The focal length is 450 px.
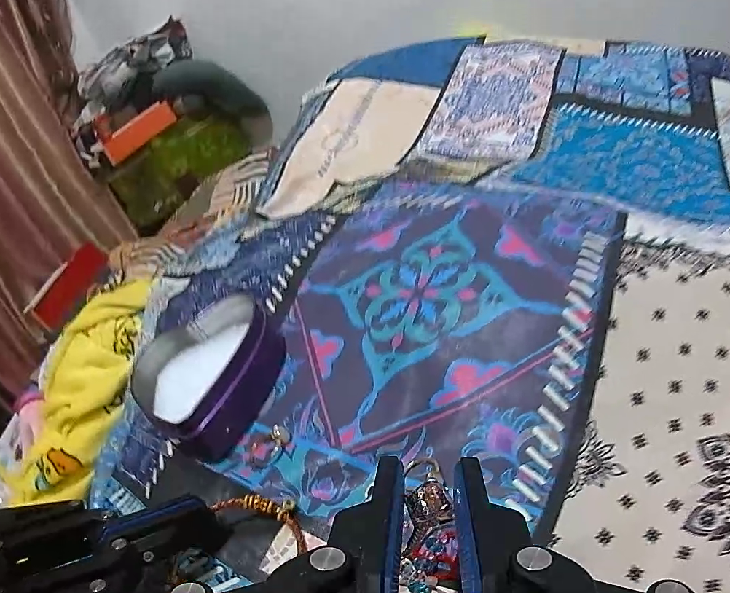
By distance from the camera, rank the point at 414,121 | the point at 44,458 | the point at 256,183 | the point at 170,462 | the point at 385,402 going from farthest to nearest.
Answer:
the point at 256,183 → the point at 414,121 → the point at 44,458 → the point at 170,462 → the point at 385,402

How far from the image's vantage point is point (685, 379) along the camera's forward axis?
0.549 ft

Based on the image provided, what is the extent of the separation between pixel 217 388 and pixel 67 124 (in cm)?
205.7

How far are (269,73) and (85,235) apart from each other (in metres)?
0.982

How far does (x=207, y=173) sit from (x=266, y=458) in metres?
1.614

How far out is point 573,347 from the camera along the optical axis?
0.649 ft

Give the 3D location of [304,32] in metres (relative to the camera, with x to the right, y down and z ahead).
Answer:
(-0.241, -0.959, 1.418)

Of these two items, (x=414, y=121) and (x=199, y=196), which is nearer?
(x=414, y=121)

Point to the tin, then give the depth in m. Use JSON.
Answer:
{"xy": [217, 382], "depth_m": 0.223}

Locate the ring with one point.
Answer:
[275, 438]

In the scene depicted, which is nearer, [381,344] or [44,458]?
[381,344]

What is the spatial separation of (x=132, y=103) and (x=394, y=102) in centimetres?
124.7

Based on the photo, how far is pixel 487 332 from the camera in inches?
8.67

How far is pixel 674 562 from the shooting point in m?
0.117

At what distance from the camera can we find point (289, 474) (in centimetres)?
20.5

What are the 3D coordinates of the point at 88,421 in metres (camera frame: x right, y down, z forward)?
(-0.343, 0.136, 0.459)

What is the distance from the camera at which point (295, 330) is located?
28.6 centimetres

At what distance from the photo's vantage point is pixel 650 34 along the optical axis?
96.7 centimetres

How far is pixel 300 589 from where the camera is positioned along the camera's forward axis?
65mm
